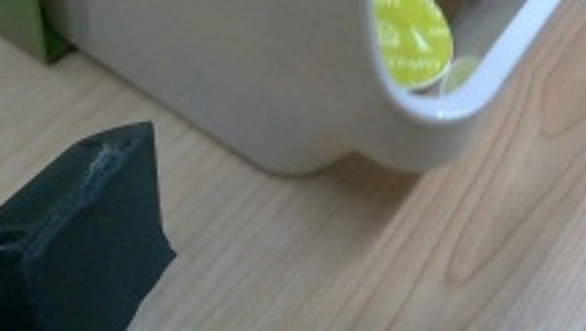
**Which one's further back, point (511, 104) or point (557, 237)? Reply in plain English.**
Point (511, 104) sits farther back.

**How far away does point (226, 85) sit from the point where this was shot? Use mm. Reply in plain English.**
About 148 millimeters.

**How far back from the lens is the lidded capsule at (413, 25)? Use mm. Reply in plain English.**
That's 139 millimeters.

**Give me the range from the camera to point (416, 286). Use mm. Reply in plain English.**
About 150 millimeters.

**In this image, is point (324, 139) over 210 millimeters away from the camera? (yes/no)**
No

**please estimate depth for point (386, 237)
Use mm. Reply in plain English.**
Somewhere near 158 millimeters.

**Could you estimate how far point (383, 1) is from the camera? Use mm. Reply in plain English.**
Looks like 140 millimeters.

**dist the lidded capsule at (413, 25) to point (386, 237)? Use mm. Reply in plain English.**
Somewhere around 56 millimeters.

